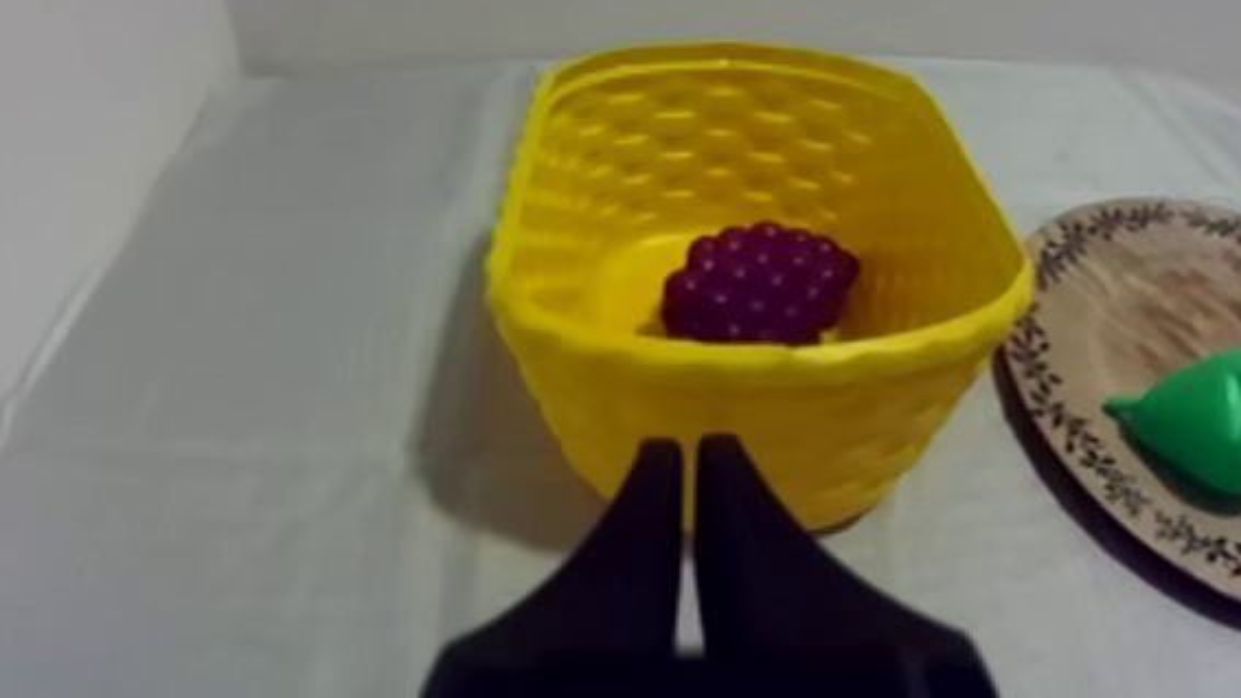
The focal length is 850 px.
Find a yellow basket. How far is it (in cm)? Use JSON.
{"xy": [689, 137], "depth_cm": 45.2}
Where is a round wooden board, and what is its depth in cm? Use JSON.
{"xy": [1169, 275], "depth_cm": 45.9}
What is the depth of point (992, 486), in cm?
34.8
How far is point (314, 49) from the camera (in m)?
0.66
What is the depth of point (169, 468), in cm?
34.2
